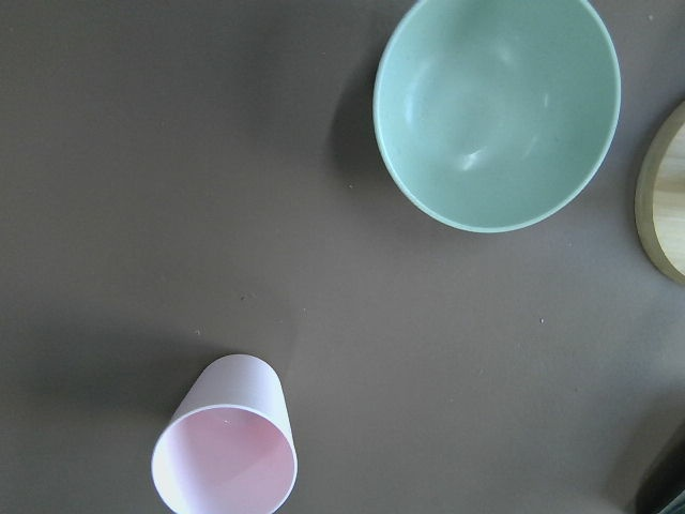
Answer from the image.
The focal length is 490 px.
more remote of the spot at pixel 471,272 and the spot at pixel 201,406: The spot at pixel 471,272.
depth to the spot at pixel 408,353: 35 centimetres.
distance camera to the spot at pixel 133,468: 35 centimetres.
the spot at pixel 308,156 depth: 31 centimetres.
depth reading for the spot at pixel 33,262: 30 centimetres.
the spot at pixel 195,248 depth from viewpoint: 31 centimetres.
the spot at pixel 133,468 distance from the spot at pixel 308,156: 25 centimetres.
